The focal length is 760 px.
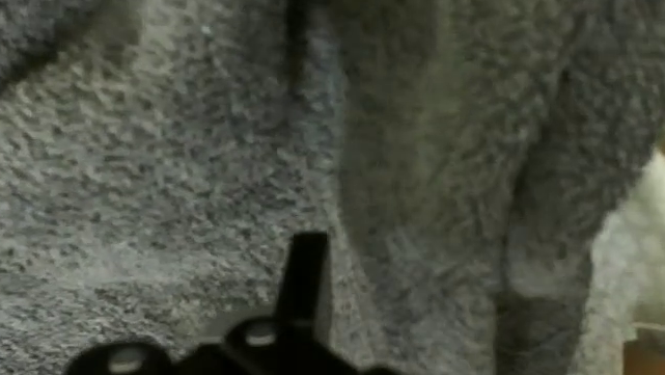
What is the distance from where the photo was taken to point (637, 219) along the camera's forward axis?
14.3cm

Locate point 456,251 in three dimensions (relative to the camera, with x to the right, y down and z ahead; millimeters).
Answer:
(23, 12, 138)

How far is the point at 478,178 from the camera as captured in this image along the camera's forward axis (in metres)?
0.129

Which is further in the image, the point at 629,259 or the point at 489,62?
the point at 629,259

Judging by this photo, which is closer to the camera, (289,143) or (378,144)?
(378,144)

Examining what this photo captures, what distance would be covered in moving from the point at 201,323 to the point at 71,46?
0.321 ft

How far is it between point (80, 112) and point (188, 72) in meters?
0.024

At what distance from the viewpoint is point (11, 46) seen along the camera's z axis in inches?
6.34

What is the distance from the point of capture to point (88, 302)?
23.3 cm

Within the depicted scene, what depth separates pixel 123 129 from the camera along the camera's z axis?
0.153m

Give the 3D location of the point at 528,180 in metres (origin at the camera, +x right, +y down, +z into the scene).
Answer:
(0.035, -0.001, 0.134)

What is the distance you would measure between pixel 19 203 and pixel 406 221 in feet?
0.290

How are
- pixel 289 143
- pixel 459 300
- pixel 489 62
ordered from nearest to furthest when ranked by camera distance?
pixel 489 62
pixel 459 300
pixel 289 143

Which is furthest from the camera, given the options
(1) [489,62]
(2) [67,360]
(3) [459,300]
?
(2) [67,360]

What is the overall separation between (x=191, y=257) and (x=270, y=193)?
37 millimetres

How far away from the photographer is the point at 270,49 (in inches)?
5.74

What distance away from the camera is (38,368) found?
0.247 metres

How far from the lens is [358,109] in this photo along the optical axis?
148 mm

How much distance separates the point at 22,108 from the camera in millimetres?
158

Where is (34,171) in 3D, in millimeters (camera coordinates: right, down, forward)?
(-62, -3, 165)

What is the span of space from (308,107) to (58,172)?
54mm
